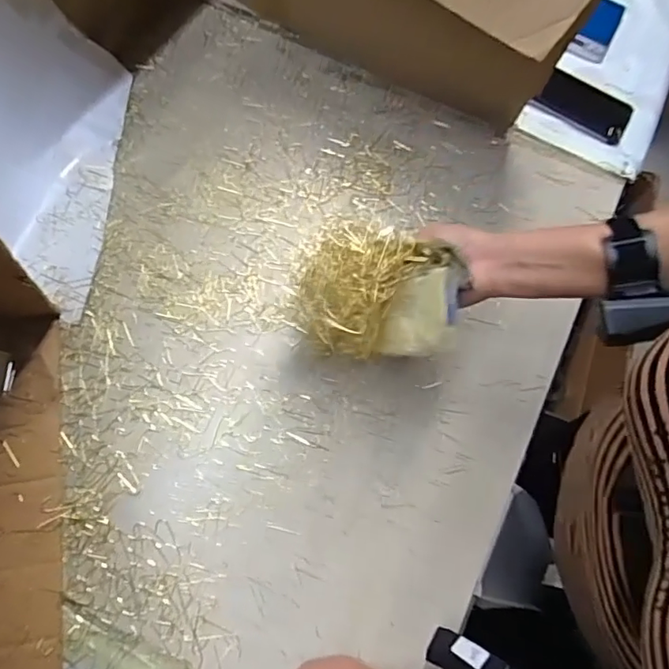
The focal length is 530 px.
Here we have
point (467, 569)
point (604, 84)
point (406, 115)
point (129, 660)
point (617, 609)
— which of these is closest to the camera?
point (617, 609)

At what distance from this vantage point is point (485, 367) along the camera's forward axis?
0.608 m

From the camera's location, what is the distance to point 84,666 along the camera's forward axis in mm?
452

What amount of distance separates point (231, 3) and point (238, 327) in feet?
1.682

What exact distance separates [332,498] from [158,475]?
0.575 feet

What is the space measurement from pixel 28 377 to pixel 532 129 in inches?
27.59

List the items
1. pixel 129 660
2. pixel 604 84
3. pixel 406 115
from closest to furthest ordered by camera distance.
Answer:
pixel 129 660 → pixel 406 115 → pixel 604 84

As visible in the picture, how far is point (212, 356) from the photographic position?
56.5 centimetres

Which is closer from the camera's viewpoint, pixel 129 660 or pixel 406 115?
pixel 129 660

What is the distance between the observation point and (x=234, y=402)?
0.551m

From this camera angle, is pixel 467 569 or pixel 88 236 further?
pixel 88 236

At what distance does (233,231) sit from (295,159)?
13.5 centimetres

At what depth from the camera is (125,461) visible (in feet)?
1.691

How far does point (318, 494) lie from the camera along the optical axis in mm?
533

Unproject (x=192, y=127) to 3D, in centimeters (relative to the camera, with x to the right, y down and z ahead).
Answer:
(-18.9, -27.4, 67.8)

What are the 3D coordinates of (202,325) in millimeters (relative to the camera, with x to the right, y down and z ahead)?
(-147, -11, 575)

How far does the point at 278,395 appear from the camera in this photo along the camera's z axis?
562 mm

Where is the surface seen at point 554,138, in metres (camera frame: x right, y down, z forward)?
(0.297, -0.267, 0.745)

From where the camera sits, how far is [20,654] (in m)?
0.440

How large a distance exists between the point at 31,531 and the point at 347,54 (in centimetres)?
77.6

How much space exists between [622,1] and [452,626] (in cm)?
96.3

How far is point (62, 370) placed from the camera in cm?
53.8

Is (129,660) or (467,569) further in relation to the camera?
(467,569)
